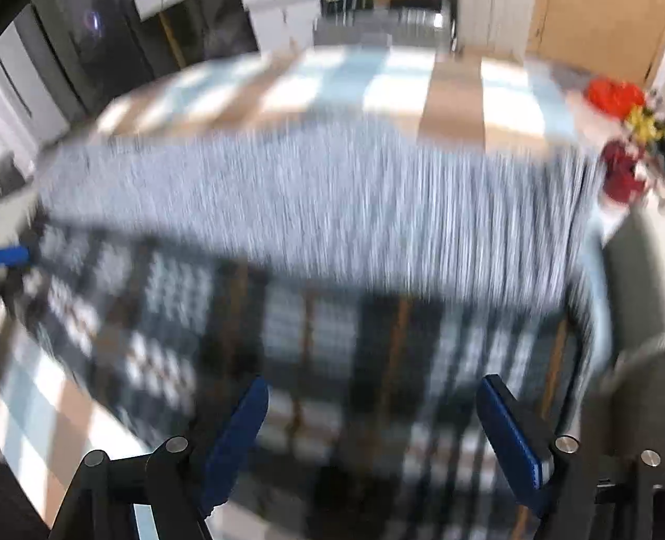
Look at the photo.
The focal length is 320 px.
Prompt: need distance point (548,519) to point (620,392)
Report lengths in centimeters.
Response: approx. 15.7 centimetres

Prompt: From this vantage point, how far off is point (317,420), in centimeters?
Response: approx. 15.3 centimetres

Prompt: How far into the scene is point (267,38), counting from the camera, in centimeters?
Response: approx. 116.6 centimetres

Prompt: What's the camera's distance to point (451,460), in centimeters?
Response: approx. 13.0 centimetres

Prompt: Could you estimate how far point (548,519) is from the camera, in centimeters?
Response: approx. 3.7 centimetres

